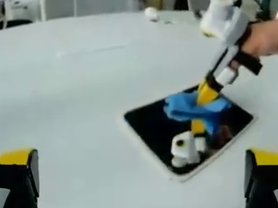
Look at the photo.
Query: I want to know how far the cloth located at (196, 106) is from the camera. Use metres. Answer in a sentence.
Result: The distance from the camera to the cloth located at (196, 106) is 0.338 metres.
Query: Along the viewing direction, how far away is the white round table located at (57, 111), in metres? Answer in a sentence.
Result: In camera coordinates, the white round table located at (57, 111) has a depth of 0.330 metres.
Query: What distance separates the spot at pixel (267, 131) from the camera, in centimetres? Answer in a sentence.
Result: From the lens, the spot at pixel (267, 131) is about 30.6 centimetres away.
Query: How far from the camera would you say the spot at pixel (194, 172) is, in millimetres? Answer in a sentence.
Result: The spot at pixel (194, 172) appears at a camera distance of 244 millimetres.
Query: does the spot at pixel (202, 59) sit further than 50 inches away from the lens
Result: no
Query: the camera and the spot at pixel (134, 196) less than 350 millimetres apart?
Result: yes
